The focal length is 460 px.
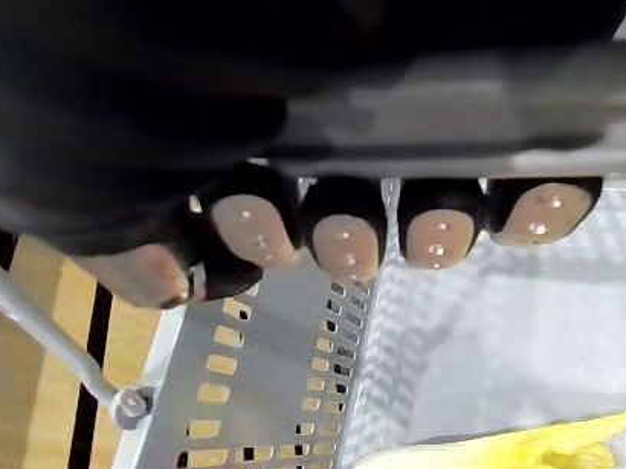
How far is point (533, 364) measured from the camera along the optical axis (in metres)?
0.26

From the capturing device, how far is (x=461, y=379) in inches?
10.93

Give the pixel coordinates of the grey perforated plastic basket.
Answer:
[257, 439]

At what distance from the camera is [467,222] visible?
3.09 inches

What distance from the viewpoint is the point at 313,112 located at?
0.225ft

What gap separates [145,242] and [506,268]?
279 mm

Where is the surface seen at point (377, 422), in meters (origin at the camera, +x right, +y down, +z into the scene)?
(0.043, 0.123, 0.289)

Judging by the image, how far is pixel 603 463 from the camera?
21.1cm

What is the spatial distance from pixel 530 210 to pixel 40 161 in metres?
0.07

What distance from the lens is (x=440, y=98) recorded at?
64mm

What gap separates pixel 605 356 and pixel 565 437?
0.211ft

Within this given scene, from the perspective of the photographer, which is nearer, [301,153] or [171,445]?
[301,153]

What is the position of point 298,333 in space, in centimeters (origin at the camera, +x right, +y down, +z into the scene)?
(-0.8, 5.6, 25.6)

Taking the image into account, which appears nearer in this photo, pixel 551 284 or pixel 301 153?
pixel 301 153

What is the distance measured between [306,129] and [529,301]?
268 millimetres

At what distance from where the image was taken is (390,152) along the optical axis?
0.230ft

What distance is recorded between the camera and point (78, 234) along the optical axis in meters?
0.07

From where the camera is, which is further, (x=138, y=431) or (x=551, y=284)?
(x=551, y=284)
